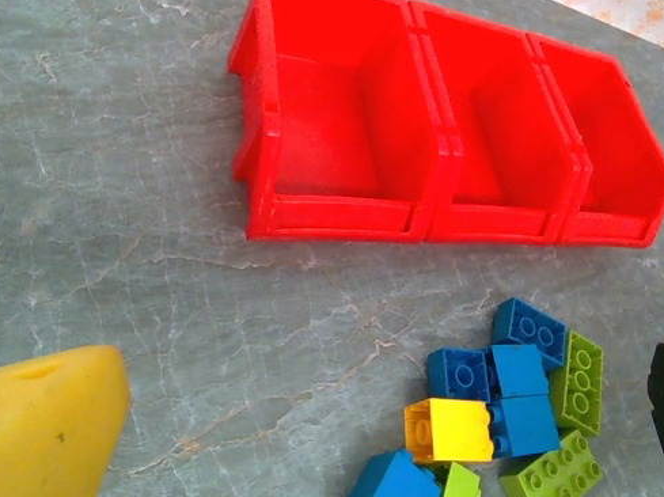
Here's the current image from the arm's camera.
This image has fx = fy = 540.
Input: Along its longest axis, how long is the yellow block at (446, 429) (centimetres)?
Output: 4.8
Input: Does the yellow block at (446, 429) or the blue lego at (518, 323) sit farther from the camera?
Output: blue lego
Input: Compute the depth of the green lego at (561, 473) in camera coordinates. (Unit: centimetres)
Output: 32.9
